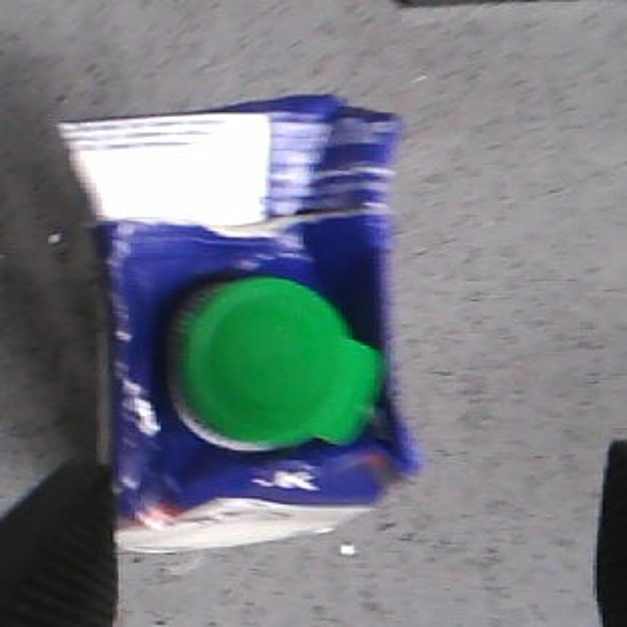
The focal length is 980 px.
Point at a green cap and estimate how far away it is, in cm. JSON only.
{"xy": [272, 370], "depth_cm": 18.4}
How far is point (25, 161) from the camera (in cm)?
39.1
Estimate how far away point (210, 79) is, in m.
0.419
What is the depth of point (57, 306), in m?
0.375
